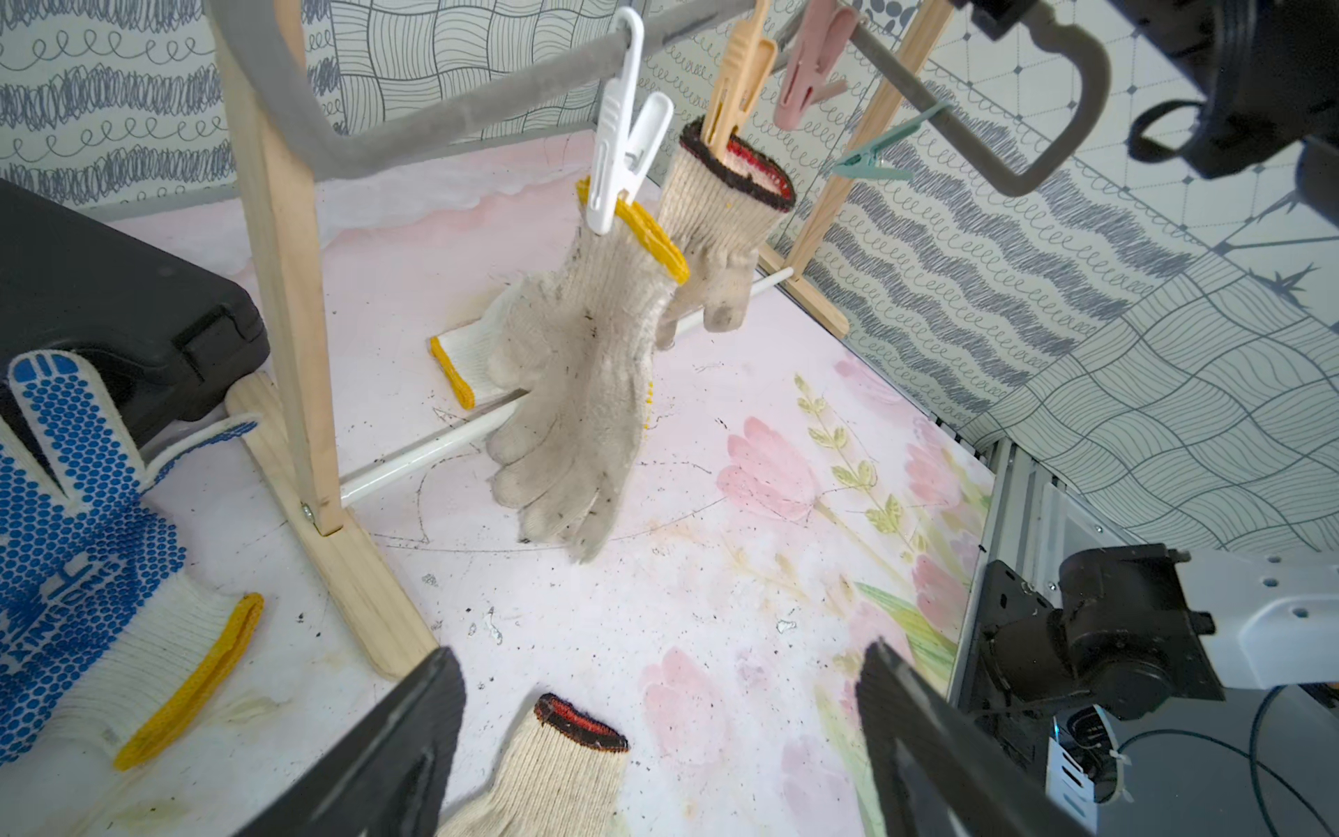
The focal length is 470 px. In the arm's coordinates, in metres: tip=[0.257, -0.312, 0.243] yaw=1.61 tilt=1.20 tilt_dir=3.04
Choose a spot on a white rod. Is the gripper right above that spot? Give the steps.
White rod: pixel (443, 443)
Spot straight below the gripper: (530, 775)
Gap right in the image ≈ -0.091 m
Gap up in the image ≈ 0.172 m
Image right, in the arm's axes = (cos(yaw), sin(yaw)) = (cos(1.61), sin(1.61)) = (-0.039, 0.999)
Image up, in the arm's axes = (-sin(yaw), cos(yaw)) = (-0.999, -0.039)
Move = gap right × image right + gap up × image up = -0.091 × (-0.039, 0.999) + 0.172 × (-0.999, -0.039) = (-0.168, -0.098) m
Target = tip + move = (0.257, -0.312) + (-0.168, -0.098) = (0.089, -0.410) m
Distance to move = √((-0.168)² + (-0.098)²) = 0.194 m
Lined up (within 0.02 m)? 0.194 ≥ 0.02, so no
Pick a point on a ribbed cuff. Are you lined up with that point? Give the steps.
Ribbed cuff: pixel (132, 704)
Spot straight below the gripper: (530, 775)
Gap right in the image ≈ -0.188 m
Gap up in the image ≈ 0.020 m
Image right, in the arm's axes = (cos(yaw), sin(yaw)) = (cos(1.61), sin(1.61)) = (-0.039, 0.999)
Image up, in the arm's axes = (-sin(yaw), cos(yaw)) = (-0.999, -0.039)
Move = gap right × image right + gap up × image up = -0.188 × (-0.039, 0.999) + 0.020 × (-0.999, -0.039) = (-0.013, -0.189) m
Target = tip + move = (0.257, -0.312) + (-0.013, -0.189) = (0.244, -0.501) m
Distance to move = √((-0.013)² + (-0.189)²) = 0.189 m
Lined up (within 0.02 m)? 0.189 ≥ 0.02, so no
